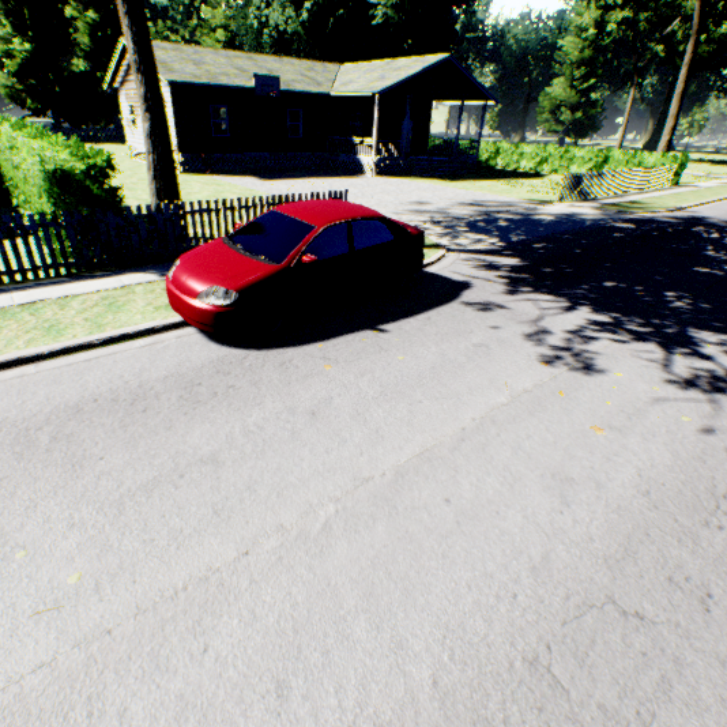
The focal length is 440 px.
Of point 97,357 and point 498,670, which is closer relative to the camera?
point 498,670

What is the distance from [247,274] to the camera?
6278mm

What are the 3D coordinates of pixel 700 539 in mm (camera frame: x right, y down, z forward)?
(2840, 1484, 3875)

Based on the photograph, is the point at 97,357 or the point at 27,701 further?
the point at 97,357

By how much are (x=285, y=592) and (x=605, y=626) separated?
88.2 inches

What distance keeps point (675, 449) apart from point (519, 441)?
1.69 meters

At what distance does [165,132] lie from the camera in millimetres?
10112

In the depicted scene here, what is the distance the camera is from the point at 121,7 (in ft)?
29.1

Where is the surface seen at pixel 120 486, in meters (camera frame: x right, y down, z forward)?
(-2.23, 1.12, 3.92)

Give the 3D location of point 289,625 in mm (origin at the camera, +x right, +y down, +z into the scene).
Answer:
(-510, 1766, 2985)

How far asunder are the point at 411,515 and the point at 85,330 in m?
5.56

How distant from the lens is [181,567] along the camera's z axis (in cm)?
329

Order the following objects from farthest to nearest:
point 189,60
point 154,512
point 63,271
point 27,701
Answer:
point 189,60
point 63,271
point 154,512
point 27,701

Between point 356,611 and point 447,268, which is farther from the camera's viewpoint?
point 447,268

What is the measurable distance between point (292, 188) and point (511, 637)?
21104 millimetres

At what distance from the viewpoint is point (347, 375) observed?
5871mm

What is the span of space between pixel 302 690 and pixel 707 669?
2.59 m

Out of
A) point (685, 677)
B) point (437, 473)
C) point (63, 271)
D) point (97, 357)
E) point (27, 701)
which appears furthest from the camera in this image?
point (63, 271)

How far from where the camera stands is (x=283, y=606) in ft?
10.1

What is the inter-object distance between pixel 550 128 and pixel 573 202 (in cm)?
6957

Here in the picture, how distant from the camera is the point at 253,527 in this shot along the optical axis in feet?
12.0

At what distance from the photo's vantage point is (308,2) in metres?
36.9

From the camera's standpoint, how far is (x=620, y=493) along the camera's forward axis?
168 inches
